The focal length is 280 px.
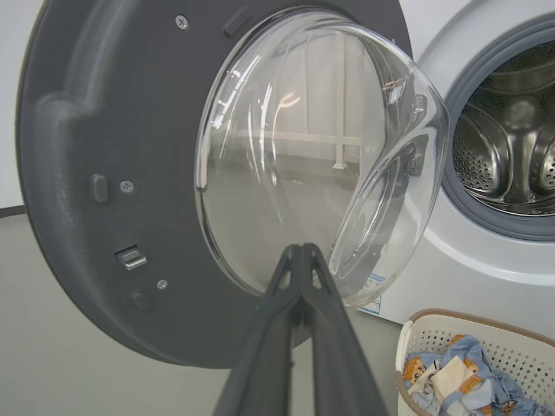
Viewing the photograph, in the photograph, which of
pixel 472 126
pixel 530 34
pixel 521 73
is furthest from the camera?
pixel 472 126

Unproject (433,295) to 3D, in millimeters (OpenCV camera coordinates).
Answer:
(315, 179, 550)

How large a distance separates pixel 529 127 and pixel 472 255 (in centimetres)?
36.9

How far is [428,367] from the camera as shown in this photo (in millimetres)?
464

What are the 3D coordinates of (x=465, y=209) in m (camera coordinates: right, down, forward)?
(0.326, 0.003, 0.462)

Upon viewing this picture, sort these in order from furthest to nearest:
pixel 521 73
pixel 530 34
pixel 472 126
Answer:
pixel 472 126, pixel 521 73, pixel 530 34

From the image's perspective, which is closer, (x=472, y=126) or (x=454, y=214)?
(x=454, y=214)

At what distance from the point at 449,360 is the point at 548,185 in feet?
1.65

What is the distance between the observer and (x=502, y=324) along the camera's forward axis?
479mm

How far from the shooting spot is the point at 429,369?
1.515ft

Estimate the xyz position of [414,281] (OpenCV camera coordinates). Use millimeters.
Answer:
(280, 152, 560)

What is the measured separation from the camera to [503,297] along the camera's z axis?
0.47m

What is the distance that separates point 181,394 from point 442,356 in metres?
0.49

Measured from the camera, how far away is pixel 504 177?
655mm

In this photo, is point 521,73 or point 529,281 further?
point 521,73

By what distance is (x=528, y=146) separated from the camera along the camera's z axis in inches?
23.65

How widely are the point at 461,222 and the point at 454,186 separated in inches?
2.76

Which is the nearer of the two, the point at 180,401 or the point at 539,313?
the point at 539,313

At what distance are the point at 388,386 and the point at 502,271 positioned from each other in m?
0.31

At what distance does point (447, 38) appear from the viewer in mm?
372

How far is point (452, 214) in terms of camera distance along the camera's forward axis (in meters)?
0.48

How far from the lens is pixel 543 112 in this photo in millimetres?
557

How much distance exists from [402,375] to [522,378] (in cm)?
25.6
